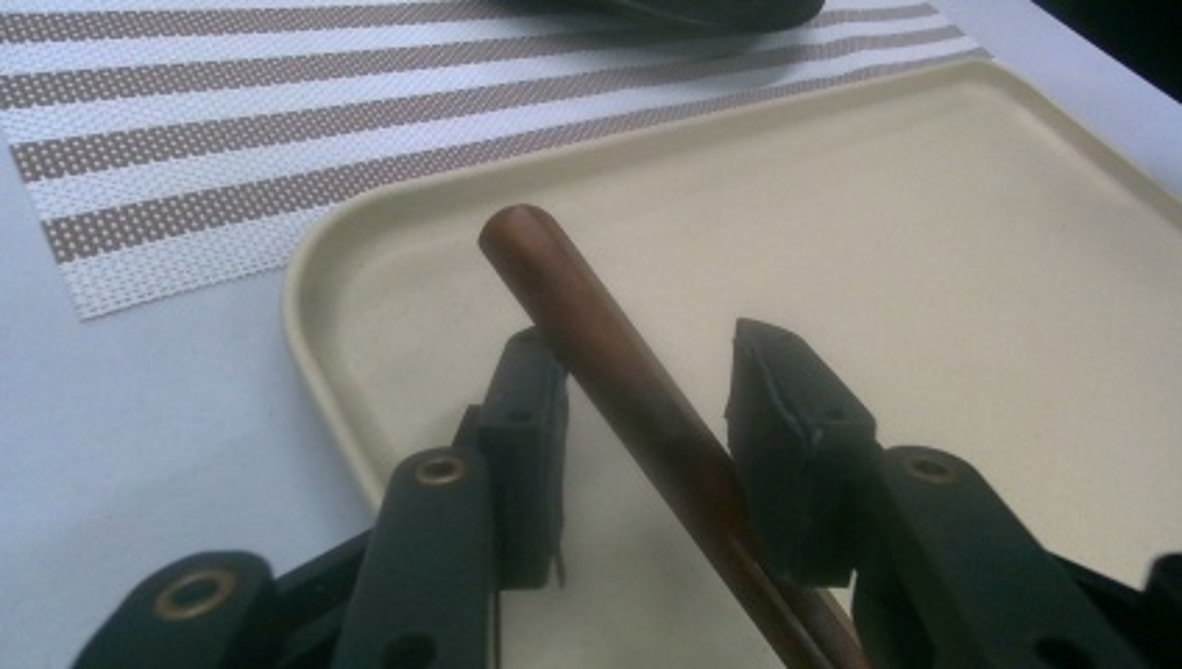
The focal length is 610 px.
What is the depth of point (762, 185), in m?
0.203
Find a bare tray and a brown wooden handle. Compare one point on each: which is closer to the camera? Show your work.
Bare tray: at (901, 216), depth ≈ 22.3 cm
Brown wooden handle: at (600, 349), depth ≈ 8.5 cm
Compare the depths: 8.5 < 22.3
Closer to the camera: brown wooden handle
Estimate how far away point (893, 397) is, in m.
0.168
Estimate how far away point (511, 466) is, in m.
0.072
